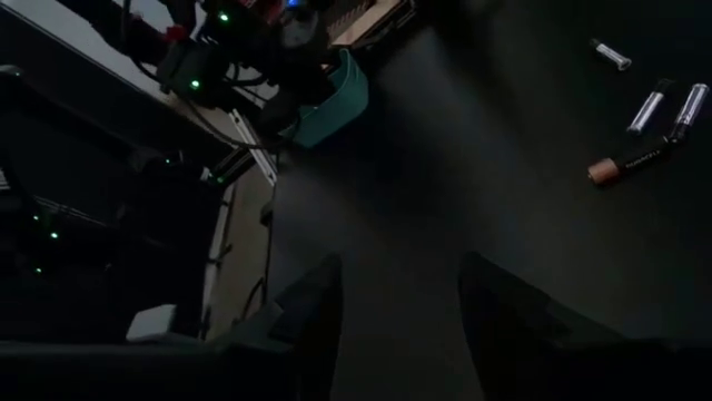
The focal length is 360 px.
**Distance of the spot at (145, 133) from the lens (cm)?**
260.4 centimeters.

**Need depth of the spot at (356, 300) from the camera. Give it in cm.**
38.1 centimeters.

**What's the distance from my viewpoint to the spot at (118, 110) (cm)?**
253.0 centimeters.

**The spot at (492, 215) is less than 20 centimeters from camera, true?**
Nope.

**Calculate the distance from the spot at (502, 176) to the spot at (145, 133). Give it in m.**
2.876 meters.

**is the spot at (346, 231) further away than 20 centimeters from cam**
Yep.

